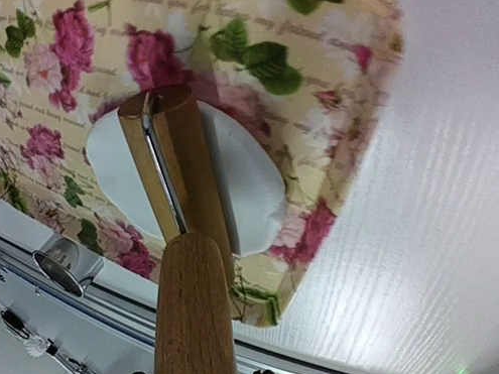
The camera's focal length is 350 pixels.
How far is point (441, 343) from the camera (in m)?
0.176
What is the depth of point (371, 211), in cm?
14.0
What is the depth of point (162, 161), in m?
0.121
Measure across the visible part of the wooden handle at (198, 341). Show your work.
True size ≈ 2.3 cm
Edge pixels: (156, 341), (232, 341)
Apparent size = 232 − 156 = 76 px
